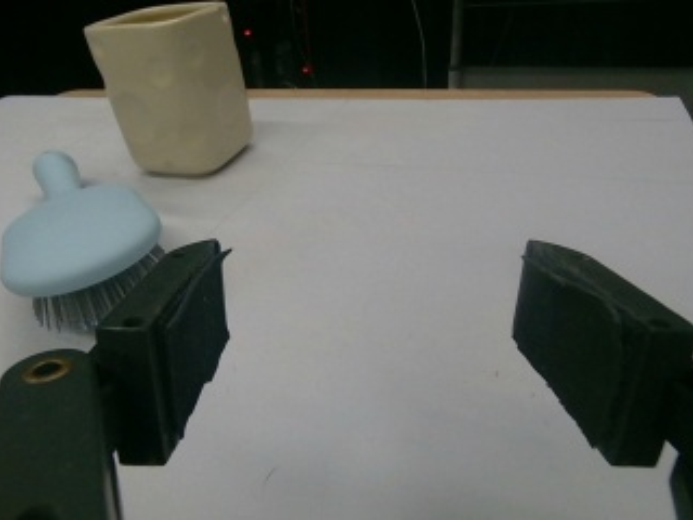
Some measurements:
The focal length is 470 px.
Query: Depth difference? the cup at x=172, y=87 vs. the hairbrush at x=74, y=237. Give it in meters.
Result: Something like 0.097 metres.
Query: Depth difference? pixel x=447, y=72 vs. pixel x=224, y=449. Give it in meters.
Result: Something like 1.422 metres.
Query: Depth difference? pixel x=622, y=139 vs. pixel x=520, y=375. Give it in meters.
Result: Something like 0.153 metres.
Query: Depth difference? pixel x=471, y=70 vs. pixel x=436, y=237. Give it in meters.
Result: Something like 1.307 metres.
